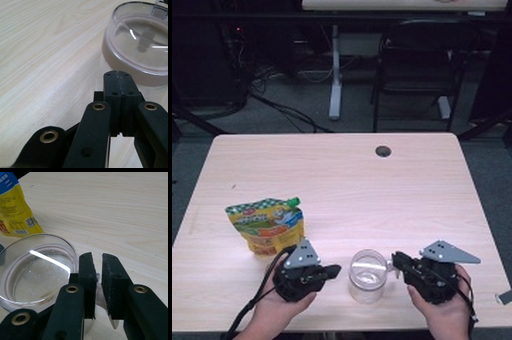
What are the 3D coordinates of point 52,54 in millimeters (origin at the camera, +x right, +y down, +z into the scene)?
(-47, -46, 243)

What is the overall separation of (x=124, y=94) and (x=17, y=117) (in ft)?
0.48

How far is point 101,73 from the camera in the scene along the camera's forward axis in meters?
0.23

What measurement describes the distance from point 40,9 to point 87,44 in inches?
5.01

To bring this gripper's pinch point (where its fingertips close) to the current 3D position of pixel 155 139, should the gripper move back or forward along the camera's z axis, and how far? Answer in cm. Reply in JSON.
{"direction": "back", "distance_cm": 5.7}

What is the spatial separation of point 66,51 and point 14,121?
0.12m

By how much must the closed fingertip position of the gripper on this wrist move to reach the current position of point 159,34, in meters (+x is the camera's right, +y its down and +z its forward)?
(0.050, -0.057, 0.033)

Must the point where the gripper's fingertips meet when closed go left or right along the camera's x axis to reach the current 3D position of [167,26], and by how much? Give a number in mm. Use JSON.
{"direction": "right", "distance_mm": 57}

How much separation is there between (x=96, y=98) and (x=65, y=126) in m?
0.10

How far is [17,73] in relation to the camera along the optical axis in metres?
0.22

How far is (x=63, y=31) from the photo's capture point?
0.898ft

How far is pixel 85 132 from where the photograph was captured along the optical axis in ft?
0.20

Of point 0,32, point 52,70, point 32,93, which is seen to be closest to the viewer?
point 32,93

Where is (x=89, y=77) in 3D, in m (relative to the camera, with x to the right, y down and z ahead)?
(0.009, -0.010, 0.220)

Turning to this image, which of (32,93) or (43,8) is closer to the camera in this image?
(32,93)

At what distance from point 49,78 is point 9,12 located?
16.8 centimetres

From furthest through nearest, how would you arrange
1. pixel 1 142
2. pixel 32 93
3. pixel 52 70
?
1. pixel 52 70
2. pixel 32 93
3. pixel 1 142

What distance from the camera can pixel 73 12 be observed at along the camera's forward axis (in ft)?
1.01

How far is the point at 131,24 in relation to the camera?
5.81 inches

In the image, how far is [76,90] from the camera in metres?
0.21

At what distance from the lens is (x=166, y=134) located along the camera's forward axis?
0.05m

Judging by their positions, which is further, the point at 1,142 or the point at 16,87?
the point at 16,87

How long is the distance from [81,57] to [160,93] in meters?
0.13

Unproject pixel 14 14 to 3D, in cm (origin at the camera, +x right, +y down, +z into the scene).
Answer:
(-12.4, -12.6, 29.3)

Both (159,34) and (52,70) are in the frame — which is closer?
(159,34)

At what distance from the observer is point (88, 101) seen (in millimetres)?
198

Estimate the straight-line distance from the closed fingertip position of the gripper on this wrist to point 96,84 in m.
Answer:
0.10
